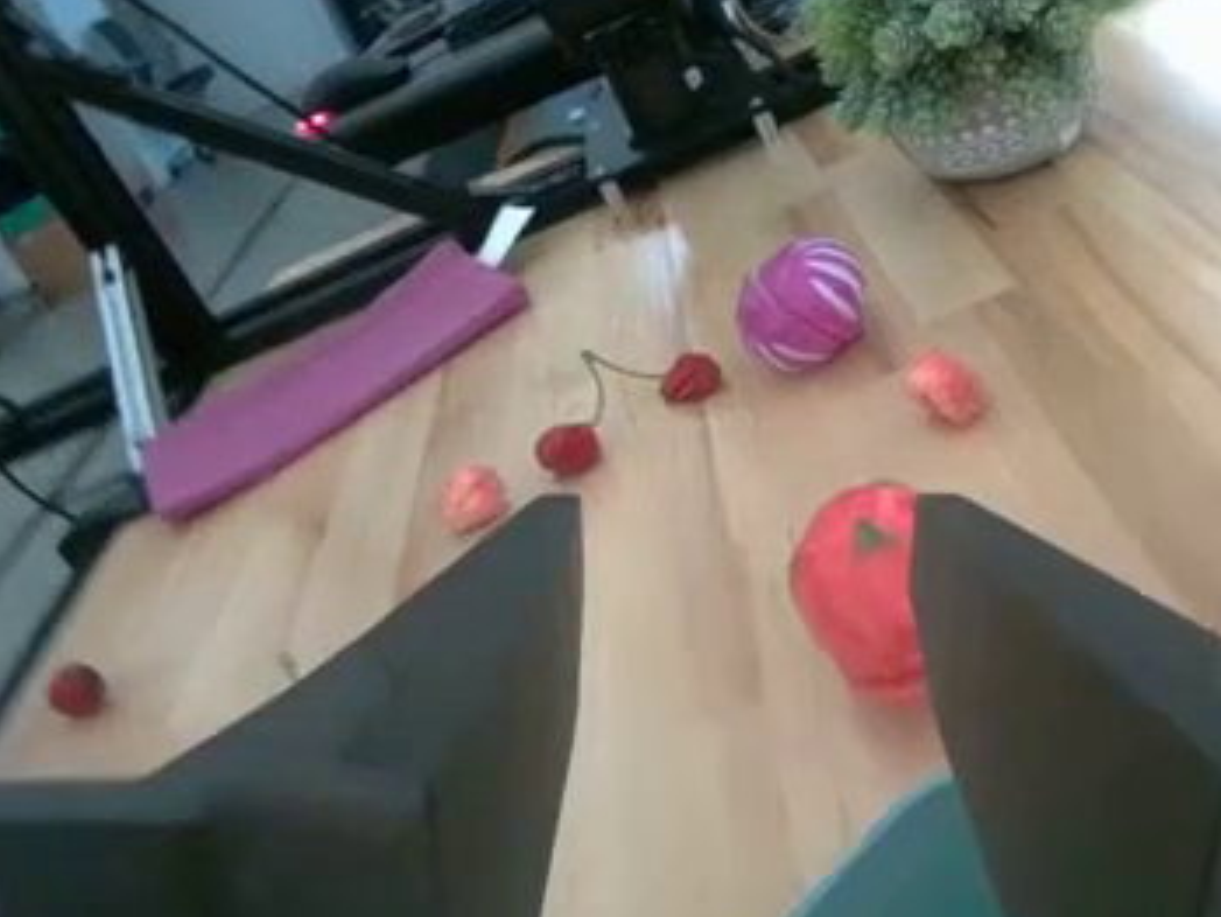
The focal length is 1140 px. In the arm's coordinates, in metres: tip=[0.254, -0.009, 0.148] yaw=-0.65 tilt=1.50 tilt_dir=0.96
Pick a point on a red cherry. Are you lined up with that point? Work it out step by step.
Red cherry: at (78, 684)
Spot straight below the gripper: below the picture
Gap right in the picture ~ -0.335 m
Gap up in the picture ~ 0.263 m
Picture right, in the arm's axes = (cos(yaw), sin(yaw)) = (cos(-0.65), sin(-0.65)) = (0.796, -0.605)
Picture up, in the arm's axes = (-sin(yaw), cos(yaw)) = (0.605, 0.796)
Move = gap right * picture right + gap up * picture up = -0.335 * (0.796, -0.605) + 0.263 * (0.605, 0.796) = (-0.108, 0.412) m
New position = tip + move = (0.254, -0.009) + (-0.108, 0.412) = (0.146, 0.403) m
Distance to move = sqrt((-0.108)**2 + 0.412**2) = 0.426 m
Lined up (within 0.02 m)? 0.426 >= 0.02, so no
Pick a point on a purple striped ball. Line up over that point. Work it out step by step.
Purple striped ball: at (799, 309)
Spot straight below the gripper: below the picture
Gap right in the picture ~ -0.010 m
Gap up in the picture ~ 0.314 m
Picture right, in the arm's axes = (cos(yaw), sin(yaw)) = (cos(-0.65), sin(-0.65)) = (0.796, -0.605)
Picture up, in the arm's axes = (-sin(yaw), cos(yaw)) = (0.605, 0.796)
Move = gap right * picture right + gap up * picture up = -0.010 * (0.796, -0.605) + 0.314 * (0.605, 0.796) = (0.182, 0.256) m
New position = tip + move = (0.254, -0.009) + (0.182, 0.256) = (0.436, 0.247) m
Distance to move = sqrt(0.182**2 + 0.256**2) = 0.314 m
Already lined up (within 0.02 m)? 0.314 >= 0.02, so no
